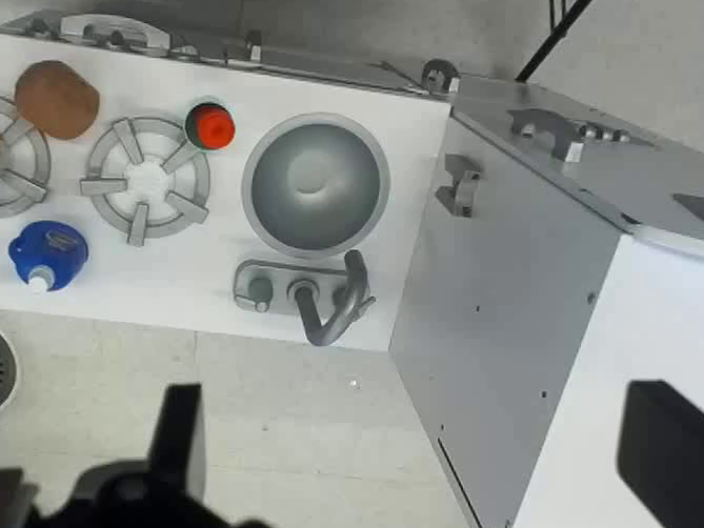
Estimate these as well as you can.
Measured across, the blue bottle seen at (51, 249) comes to 8.2 centimetres.
